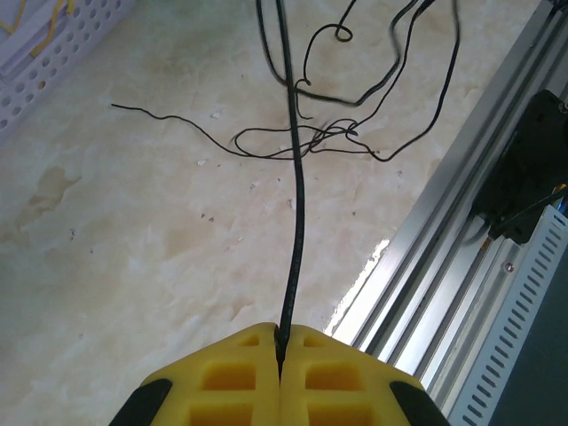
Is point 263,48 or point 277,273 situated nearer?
point 277,273

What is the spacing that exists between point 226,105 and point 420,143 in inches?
8.38

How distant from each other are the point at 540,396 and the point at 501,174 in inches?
9.17

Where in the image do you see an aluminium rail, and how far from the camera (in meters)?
(426, 231), 0.361 meters

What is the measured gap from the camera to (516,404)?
13.51 inches

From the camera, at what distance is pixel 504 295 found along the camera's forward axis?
36.6 cm

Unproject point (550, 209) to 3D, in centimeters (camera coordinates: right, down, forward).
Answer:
(31.7, -0.7, 40.1)

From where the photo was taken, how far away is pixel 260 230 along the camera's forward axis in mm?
327

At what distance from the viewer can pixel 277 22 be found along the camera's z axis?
1.242 feet

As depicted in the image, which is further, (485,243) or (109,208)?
(485,243)

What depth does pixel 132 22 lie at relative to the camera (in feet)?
1.13

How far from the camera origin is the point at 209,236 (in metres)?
0.32

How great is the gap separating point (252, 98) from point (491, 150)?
28.2 centimetres

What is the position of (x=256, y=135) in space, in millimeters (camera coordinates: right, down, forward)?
(-21, -80, 346)

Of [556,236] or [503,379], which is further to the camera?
[556,236]

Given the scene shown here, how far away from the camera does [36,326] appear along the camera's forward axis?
0.901 ft

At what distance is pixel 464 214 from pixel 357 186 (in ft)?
0.42

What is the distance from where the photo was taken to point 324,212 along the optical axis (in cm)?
34.4
